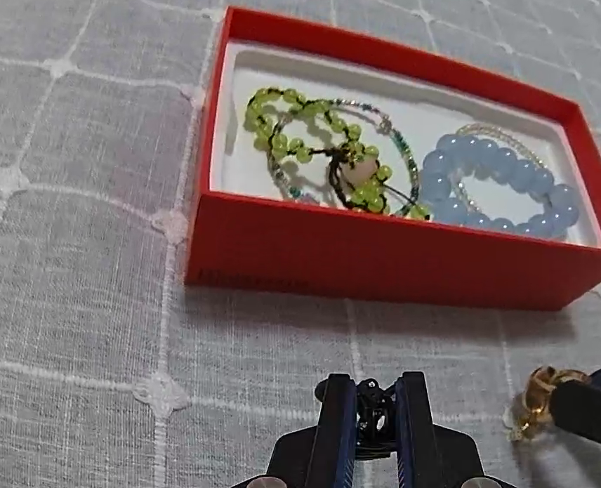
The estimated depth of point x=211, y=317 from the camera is 18.3 centimeters.
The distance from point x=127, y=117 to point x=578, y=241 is 21.0 centimeters.
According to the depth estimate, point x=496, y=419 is 19.0 centimeters from the camera.
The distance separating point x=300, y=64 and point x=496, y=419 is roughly 16.6 centimeters.
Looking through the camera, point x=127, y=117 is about 21.8 centimeters away.
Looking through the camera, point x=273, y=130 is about 18.6 centimeters away.
